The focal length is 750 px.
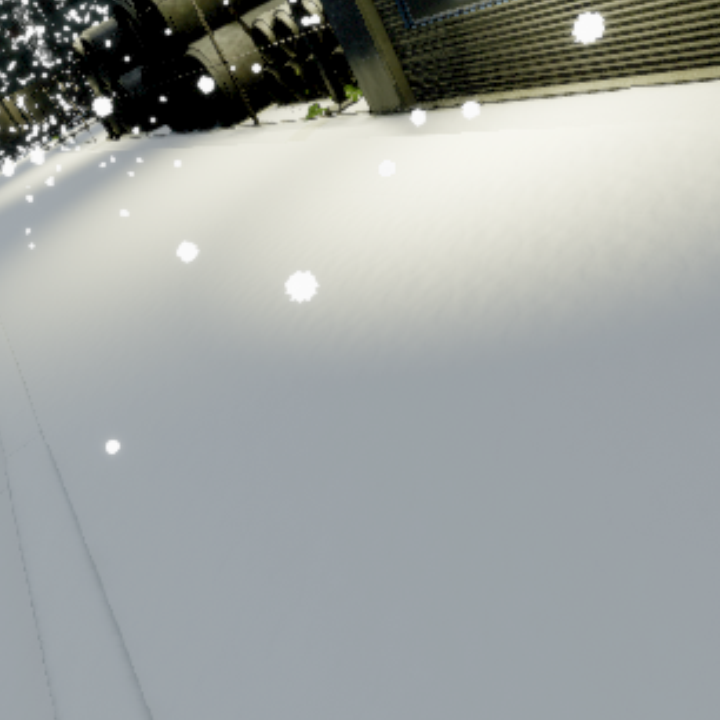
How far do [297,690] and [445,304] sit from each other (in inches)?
103

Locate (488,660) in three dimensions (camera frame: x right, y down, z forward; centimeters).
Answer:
(42, 100, 265)

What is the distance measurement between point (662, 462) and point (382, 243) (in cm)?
362

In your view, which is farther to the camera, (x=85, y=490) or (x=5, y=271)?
(x=5, y=271)

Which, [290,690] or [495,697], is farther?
[290,690]

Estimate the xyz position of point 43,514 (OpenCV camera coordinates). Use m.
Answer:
(-2.04, 0.97, 4.85)

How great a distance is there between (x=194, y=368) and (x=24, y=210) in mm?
17270

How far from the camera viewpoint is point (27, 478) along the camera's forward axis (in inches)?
214

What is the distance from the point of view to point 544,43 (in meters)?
7.82

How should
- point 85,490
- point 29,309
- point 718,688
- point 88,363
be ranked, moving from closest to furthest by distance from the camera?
point 718,688, point 85,490, point 88,363, point 29,309

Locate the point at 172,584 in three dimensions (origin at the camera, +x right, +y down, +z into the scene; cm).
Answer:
(-92, 108, 374)

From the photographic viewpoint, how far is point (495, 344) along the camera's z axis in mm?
4171

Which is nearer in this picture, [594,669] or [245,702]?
[594,669]

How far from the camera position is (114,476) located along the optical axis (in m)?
4.93

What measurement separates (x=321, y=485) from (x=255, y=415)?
3.45ft

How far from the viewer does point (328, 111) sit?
504 inches

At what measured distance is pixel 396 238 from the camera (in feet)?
20.2

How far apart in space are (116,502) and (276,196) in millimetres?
5354

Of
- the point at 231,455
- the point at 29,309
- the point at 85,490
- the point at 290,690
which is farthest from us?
the point at 29,309

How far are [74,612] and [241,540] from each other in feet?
3.02

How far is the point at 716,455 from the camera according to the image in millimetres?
2904

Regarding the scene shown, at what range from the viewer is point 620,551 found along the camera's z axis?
276 centimetres

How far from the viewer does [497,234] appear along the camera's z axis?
5359 mm
